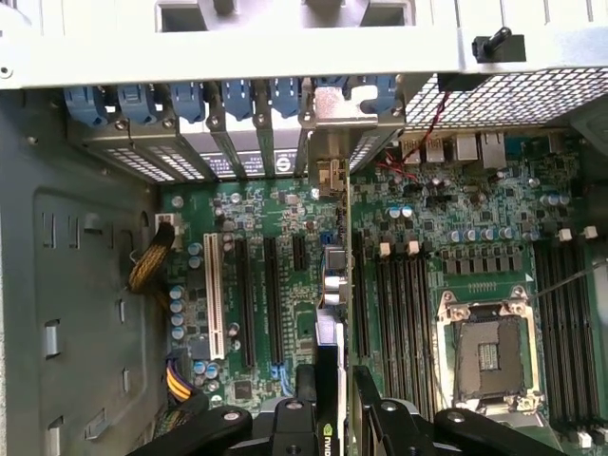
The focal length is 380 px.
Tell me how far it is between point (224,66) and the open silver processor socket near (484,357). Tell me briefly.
About 0.268m, straight-line.
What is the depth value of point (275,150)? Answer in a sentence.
I'd estimate 0.206m.
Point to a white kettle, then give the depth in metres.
I don't see any white kettle in this image.
